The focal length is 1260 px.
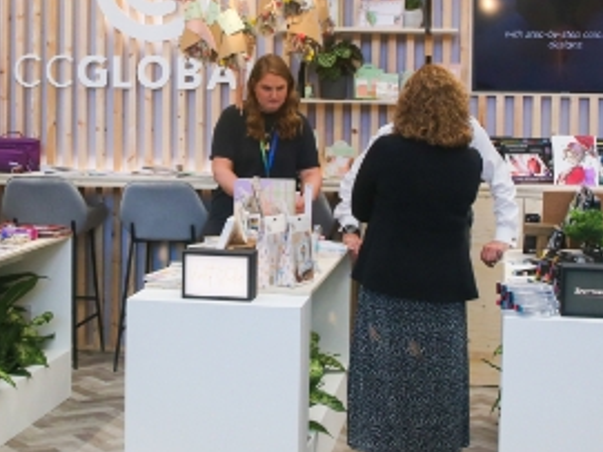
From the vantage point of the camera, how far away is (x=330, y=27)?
6579 mm

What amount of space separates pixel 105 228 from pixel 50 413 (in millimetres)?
1605

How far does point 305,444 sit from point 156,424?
1.71 ft

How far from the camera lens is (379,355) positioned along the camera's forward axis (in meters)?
4.21

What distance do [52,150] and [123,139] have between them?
1.40 ft

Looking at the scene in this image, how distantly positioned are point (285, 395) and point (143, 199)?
2.43 meters

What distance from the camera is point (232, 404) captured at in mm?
4161

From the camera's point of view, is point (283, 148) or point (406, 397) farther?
point (283, 148)

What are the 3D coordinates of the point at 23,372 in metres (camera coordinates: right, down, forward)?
(-1.21, 0.64, 5.45)

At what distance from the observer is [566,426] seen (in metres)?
4.03

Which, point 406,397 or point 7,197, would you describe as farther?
point 7,197

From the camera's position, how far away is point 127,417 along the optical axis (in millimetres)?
4242

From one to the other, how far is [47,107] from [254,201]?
121 inches

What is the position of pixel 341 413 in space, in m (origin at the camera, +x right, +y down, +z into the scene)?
(0.17, 0.78, 5.36)

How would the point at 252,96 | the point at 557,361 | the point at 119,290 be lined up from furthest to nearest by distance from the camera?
the point at 119,290
the point at 252,96
the point at 557,361

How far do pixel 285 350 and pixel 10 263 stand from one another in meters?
2.27

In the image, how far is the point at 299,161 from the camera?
5.56 m

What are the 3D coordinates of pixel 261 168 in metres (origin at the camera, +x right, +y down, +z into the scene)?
(-0.18, -0.25, 5.53)

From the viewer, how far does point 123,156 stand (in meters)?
7.23

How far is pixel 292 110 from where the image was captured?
548 centimetres

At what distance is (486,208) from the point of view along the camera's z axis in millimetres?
6345

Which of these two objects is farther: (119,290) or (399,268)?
(119,290)

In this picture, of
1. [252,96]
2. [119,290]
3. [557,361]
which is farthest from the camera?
[119,290]
